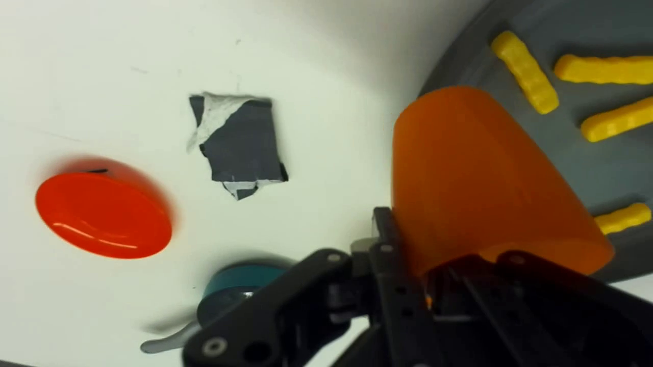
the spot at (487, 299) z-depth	9.3 cm
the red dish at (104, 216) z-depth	28.6 cm
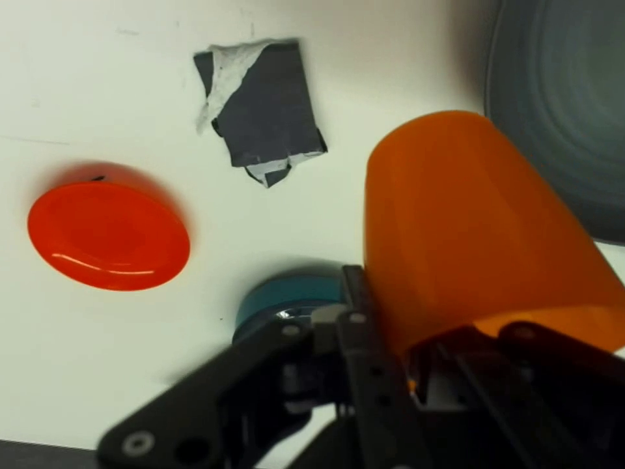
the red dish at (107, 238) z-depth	29.1 cm
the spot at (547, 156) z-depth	26.6 cm
